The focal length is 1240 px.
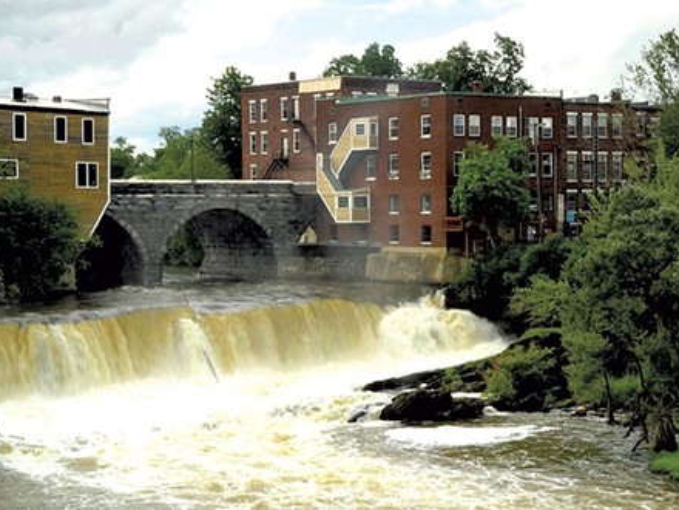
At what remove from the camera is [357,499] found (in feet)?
111

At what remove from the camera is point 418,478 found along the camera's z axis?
3624cm

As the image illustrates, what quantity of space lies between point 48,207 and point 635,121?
1371 inches

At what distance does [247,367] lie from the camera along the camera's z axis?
54.6 metres

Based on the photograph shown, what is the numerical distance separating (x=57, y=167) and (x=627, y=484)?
41.3 meters

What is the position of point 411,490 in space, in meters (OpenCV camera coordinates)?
(2.01, 6.59, 34.78)

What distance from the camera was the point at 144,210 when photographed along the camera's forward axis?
252 feet

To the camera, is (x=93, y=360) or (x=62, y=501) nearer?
(x=62, y=501)

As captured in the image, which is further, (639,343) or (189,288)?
(189,288)

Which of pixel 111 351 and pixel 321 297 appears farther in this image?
pixel 321 297

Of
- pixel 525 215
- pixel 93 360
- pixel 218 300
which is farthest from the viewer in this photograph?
pixel 525 215

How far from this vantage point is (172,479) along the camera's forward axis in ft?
119

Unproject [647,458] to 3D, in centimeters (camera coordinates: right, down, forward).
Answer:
(953, 628, 3829)

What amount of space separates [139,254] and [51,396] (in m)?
30.4

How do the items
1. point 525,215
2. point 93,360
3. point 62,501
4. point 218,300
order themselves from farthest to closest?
point 525,215, point 218,300, point 93,360, point 62,501

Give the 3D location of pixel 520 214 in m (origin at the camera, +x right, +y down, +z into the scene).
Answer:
(10.97, -2.47, 74.98)

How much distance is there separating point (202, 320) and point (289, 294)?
1206 cm

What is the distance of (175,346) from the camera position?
52836mm

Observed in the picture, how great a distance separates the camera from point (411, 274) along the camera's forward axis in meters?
77.3

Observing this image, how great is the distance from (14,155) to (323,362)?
2093 cm

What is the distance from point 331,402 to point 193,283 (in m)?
32.0

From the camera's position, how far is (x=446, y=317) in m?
64.3

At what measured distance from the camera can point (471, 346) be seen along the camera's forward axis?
62599 mm
